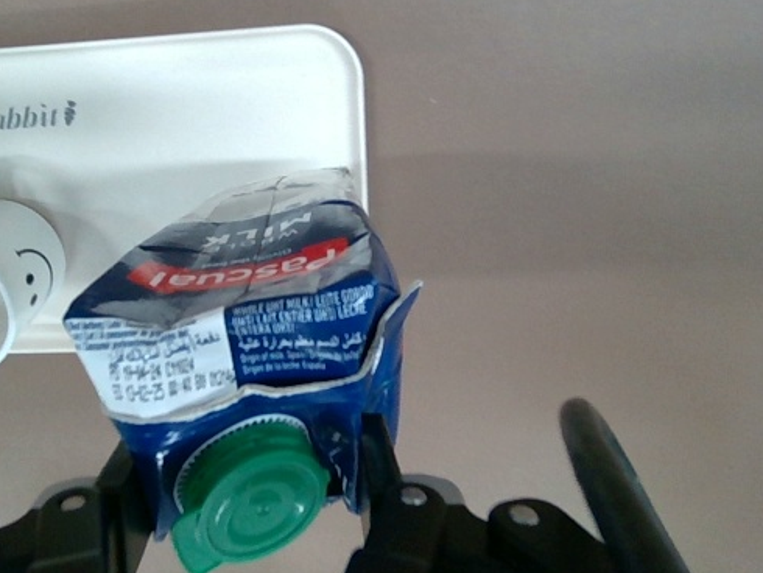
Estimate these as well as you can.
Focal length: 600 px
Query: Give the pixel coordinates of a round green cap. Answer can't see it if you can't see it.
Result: (253, 508)
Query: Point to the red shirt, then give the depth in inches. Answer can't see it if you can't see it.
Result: can't see it
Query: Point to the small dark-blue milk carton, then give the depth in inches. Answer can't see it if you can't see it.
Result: (248, 330), 4.9 in
